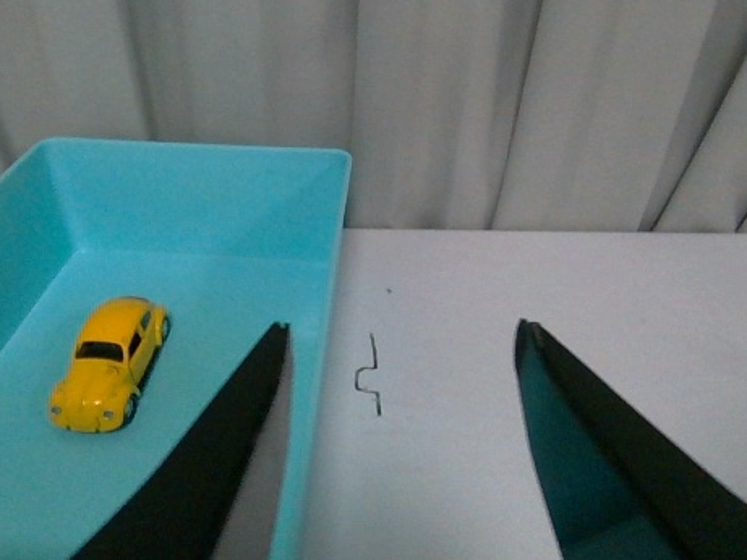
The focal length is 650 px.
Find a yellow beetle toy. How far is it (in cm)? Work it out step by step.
Pixel: (110, 363)
Endpoints: (80, 431), (139, 299)
Apparent span = √((139 − 80)² + (431 − 299)²) = 145 px
True span ≈ 8.6 cm
Depth = focal length × true span / apparent span = 650 × 8.6 / 145 = 38.6 cm
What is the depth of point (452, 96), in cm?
48.8
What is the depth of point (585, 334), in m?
0.47
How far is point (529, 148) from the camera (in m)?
0.51
